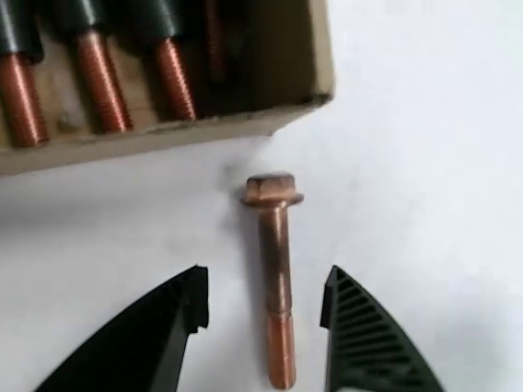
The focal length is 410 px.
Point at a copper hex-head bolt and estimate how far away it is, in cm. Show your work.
Pixel: (275, 266)
Opposite edges: (273, 175), (273, 386)
Size in pixels = 386 - 175 = 211 px
Real size ≈ 7.7 cm
Depth = focal length × real size / size in pixels = 410 × 7.7 / 211 = 15.0 cm
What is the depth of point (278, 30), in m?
0.11
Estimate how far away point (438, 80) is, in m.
0.15
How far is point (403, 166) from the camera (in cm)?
15.6
